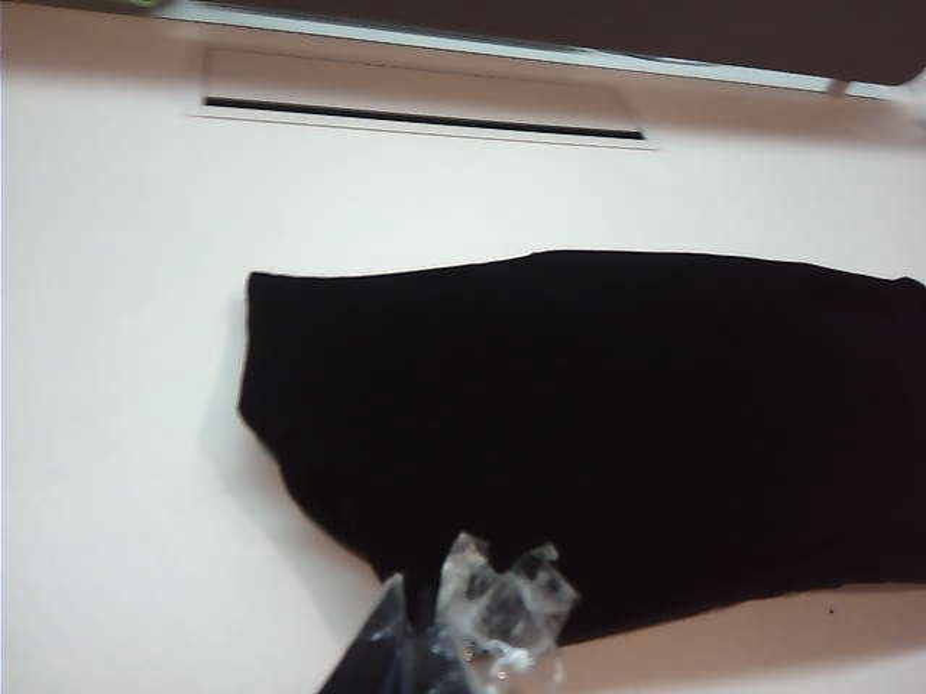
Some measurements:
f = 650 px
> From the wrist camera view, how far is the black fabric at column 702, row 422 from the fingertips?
My estimate: 281 mm.
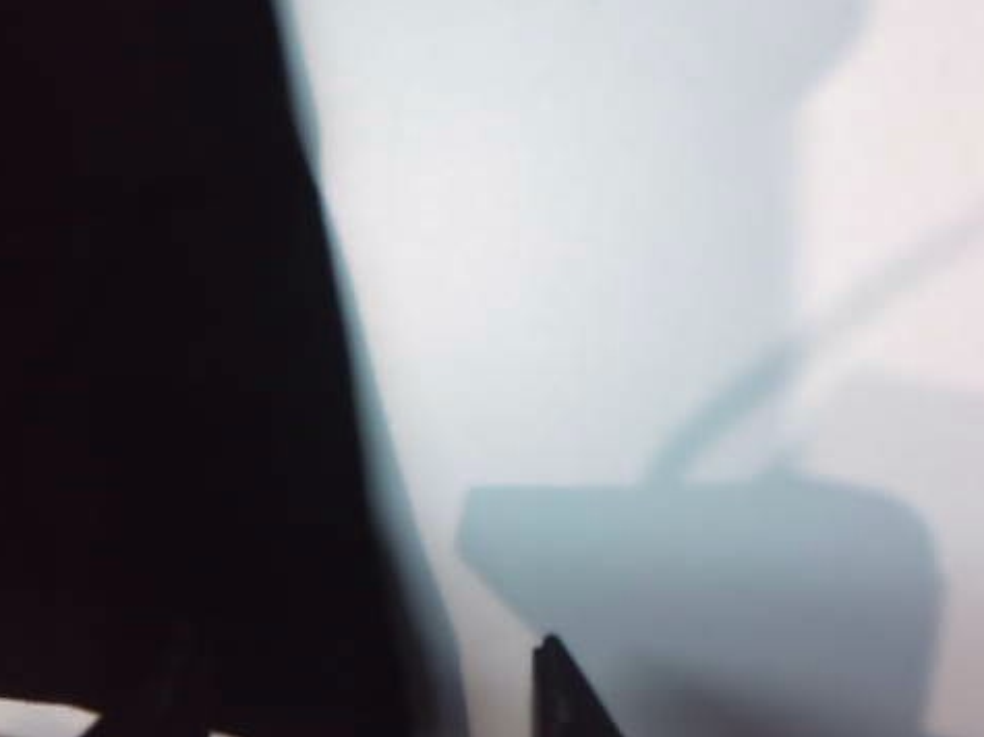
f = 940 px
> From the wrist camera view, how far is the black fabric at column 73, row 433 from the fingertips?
My estimate: 80 mm.
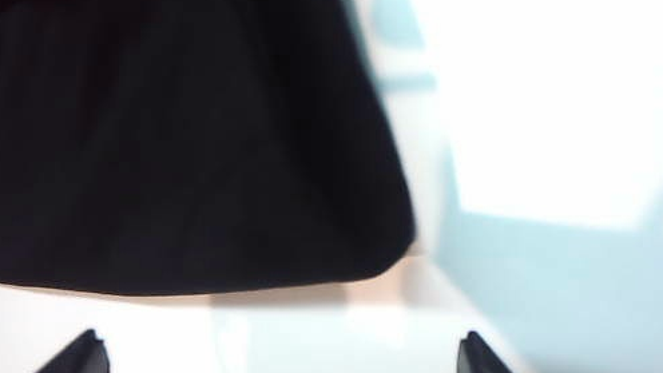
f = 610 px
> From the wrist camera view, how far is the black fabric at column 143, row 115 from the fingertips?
My estimate: 112 mm.
